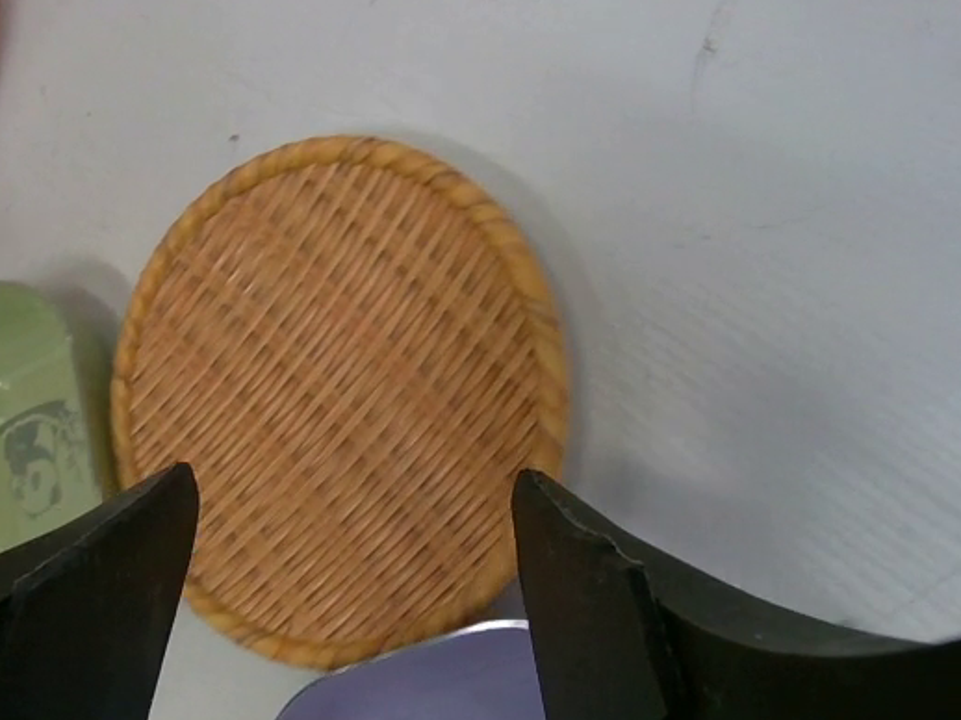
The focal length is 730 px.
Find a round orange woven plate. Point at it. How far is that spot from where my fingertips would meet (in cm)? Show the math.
Where the fingertips would meet: at (353, 482), depth ≈ 14.9 cm
Round orange woven plate: at (338, 372), depth ≈ 24.8 cm
Ahead = object depth - fingertip depth = 24.8 - 14.9 = 9.9 cm
Right of the fingertips ≈ -0.9 cm
Down from the fingertips ≈ -2.6 cm
Straight-line distance = sqrt(ahead^2 + right^2 + down^2) = sqrt(9.9^2 + (-0.9)^2 + (-2.6)^2) = 10.3 cm
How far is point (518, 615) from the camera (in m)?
0.220
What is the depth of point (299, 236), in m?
0.252
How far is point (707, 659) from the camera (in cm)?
6.1
